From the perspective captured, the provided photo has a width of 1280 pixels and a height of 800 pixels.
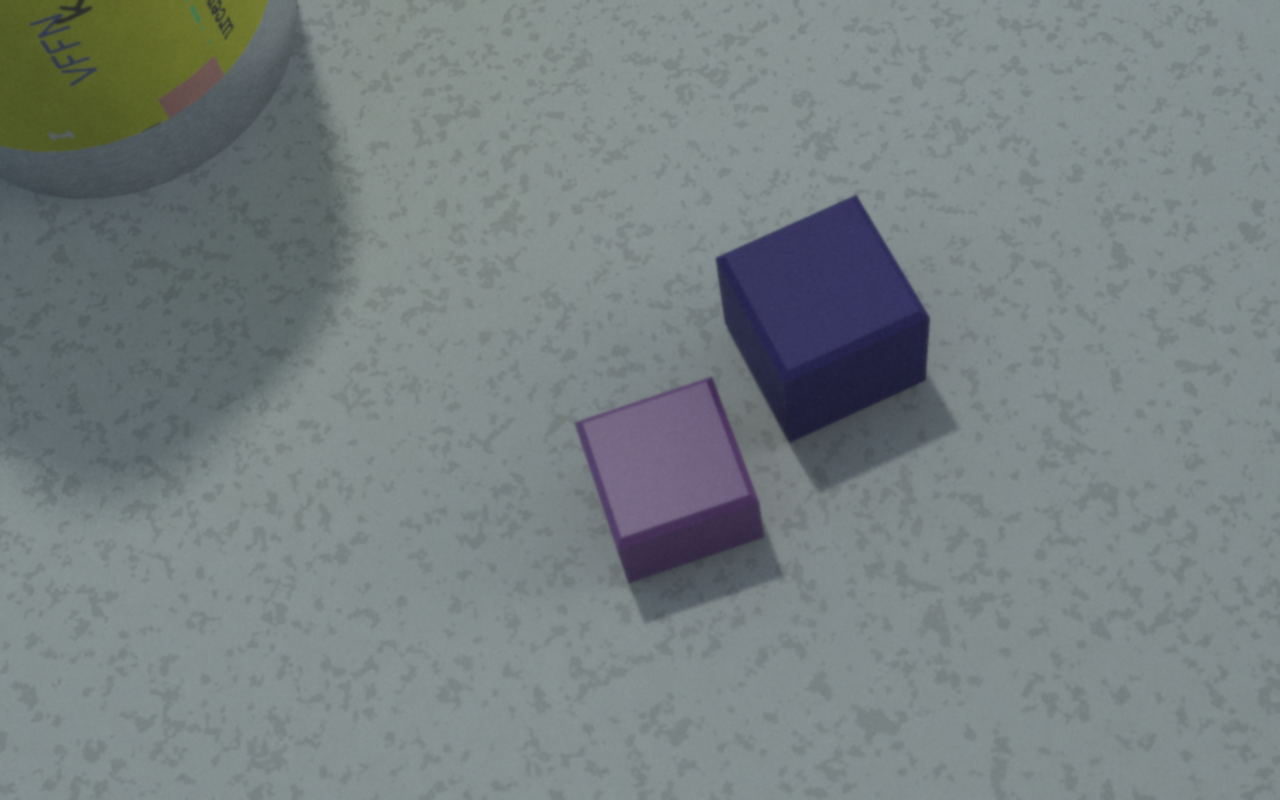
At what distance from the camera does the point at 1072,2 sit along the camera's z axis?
316 millimetres

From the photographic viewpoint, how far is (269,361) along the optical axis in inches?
11.95

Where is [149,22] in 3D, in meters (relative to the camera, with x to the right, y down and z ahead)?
(-0.075, -0.058, 0.289)

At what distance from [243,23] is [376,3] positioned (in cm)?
3.1

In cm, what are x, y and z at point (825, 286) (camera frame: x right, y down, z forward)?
(2.7, -1.6, 27.2)

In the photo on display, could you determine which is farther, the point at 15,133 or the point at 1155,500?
the point at 15,133

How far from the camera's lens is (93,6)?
0.280m

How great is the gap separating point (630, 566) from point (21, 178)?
129mm

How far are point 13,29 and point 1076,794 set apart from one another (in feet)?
0.621

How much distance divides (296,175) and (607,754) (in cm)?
11.5

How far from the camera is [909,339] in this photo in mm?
273

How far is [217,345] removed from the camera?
0.306 metres

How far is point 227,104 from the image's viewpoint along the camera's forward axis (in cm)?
31.5

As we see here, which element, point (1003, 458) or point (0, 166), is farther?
point (0, 166)

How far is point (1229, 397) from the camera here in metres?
0.283

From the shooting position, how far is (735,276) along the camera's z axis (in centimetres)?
27.4

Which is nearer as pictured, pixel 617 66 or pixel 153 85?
pixel 153 85
